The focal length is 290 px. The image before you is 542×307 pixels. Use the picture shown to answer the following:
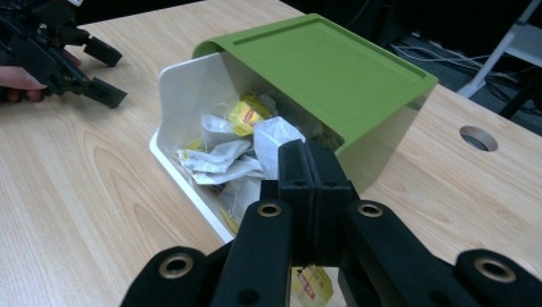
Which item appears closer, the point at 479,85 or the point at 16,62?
the point at 16,62

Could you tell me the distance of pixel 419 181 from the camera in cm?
32.0

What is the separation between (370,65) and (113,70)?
34.7 centimetres

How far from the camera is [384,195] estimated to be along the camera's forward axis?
0.302 m

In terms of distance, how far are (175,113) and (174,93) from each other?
1.9cm

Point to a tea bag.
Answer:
(274, 143)

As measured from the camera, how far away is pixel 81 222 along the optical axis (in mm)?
247

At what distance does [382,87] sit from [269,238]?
7.22 inches

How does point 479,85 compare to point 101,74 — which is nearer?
point 101,74

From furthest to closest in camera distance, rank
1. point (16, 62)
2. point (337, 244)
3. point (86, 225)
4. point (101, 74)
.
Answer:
point (101, 74) → point (16, 62) → point (86, 225) → point (337, 244)

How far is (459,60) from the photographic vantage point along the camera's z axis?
1.865 m

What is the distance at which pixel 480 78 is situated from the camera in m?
1.575

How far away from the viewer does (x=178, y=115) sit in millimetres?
244

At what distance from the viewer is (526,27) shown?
4.493 feet

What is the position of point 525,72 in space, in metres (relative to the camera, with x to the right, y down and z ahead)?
(1.494, -0.478, 1.659)

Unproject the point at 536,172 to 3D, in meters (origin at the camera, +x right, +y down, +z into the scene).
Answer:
(0.329, 0.024, 0.352)

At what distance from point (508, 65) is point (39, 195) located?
7.469 ft

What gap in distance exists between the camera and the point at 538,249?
0.779 ft
